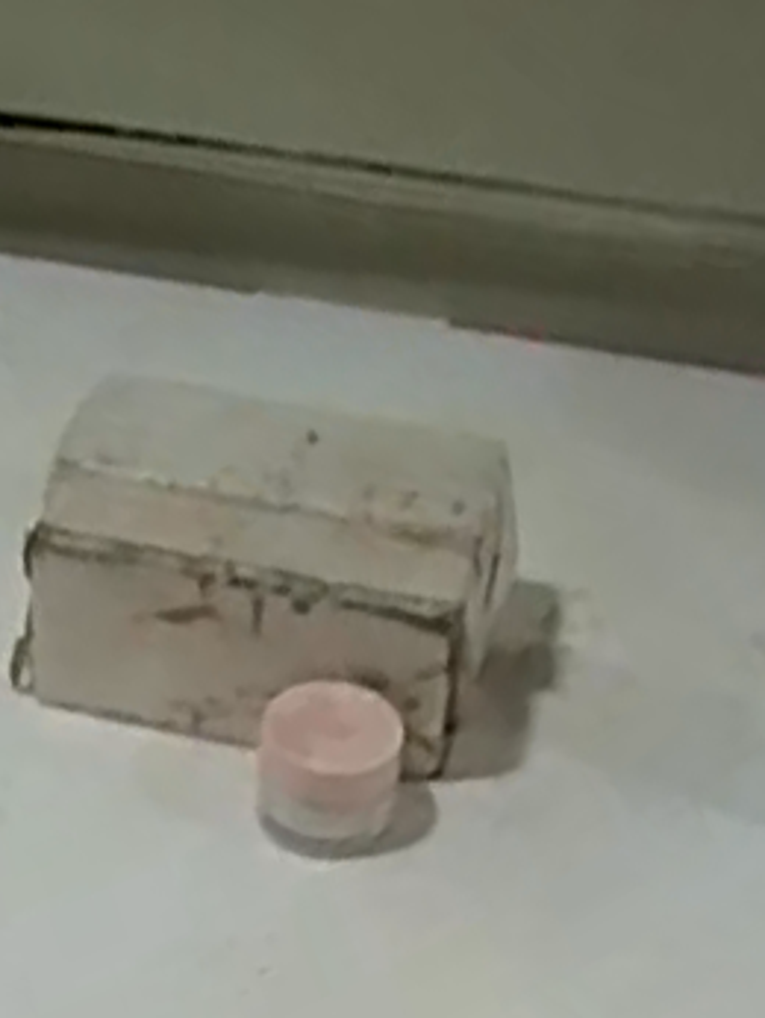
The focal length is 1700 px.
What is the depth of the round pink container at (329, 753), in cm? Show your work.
Edge pixels: (329, 679), (329, 846)
Real size ≈ 7.5 cm
Size in the image = 846 - 679 = 167 px
Depth = focal length × real size / size in the image = 1700 × 7.5 / 167 = 76.3 cm
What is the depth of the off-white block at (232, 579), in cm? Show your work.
Edge pixels: (25, 535), (495, 623)
Real size ≈ 23.6 cm
Size in the image = √((495 - 25)² + (623 - 535)²) = 478 px
Depth = focal length × real size / size in the image = 1700 × 23.6 / 478 = 83.9 cm
